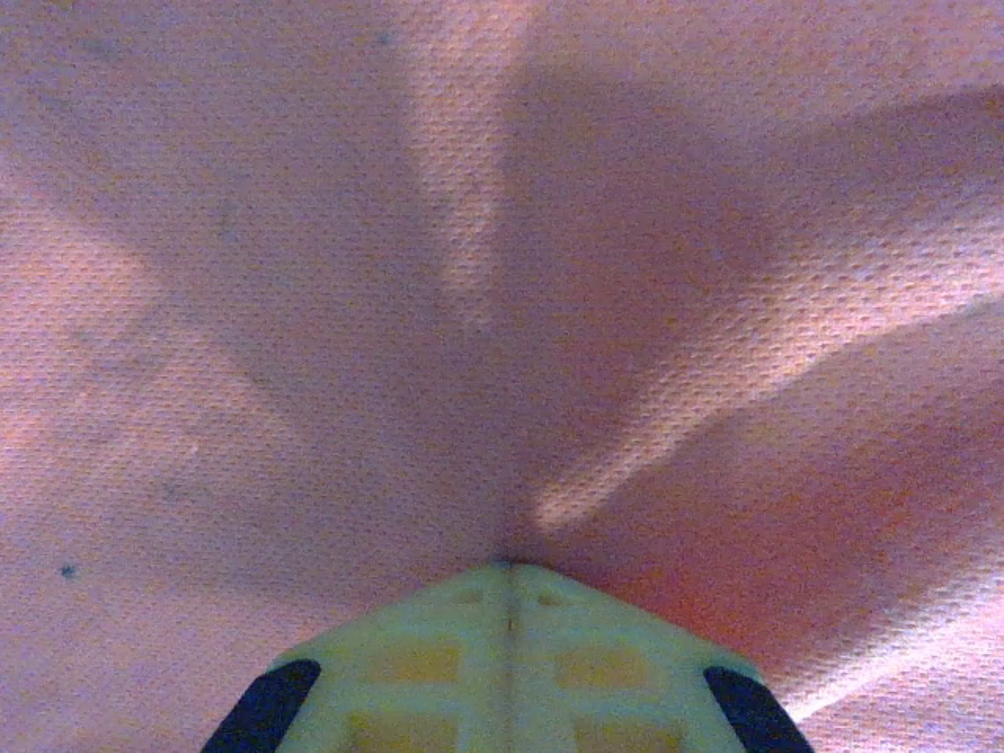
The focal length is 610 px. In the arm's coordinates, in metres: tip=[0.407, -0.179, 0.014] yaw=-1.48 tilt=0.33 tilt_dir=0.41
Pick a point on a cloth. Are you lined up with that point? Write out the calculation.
Cloth: at (396, 294)
Spot straight below the gripper: (510, 599)
Gap right in the picture: about -0.016 m
Gap up in the picture: about 0.046 m
Picture right, in the arm's axes = (cos(yaw), sin(yaw)) = (cos(-1.48), sin(-1.48)) = (0.091, -0.996)
Picture up, in the arm's axes = (-sin(yaw), cos(yaw)) = (0.996, 0.091)
Move = gap right * picture right + gap up * picture up = -0.016 * (0.091, -0.996) + 0.046 * (0.996, 0.091) = (0.044, 0.020) m
New position = tip + move = (0.407, -0.179) + (0.044, 0.020) = (0.451, -0.159) m
Length of the move = sqrt(0.044^2 + 0.020^2) = 0.048 m
Lined up (within 0.02 m)? 0.048 >= 0.02, so no
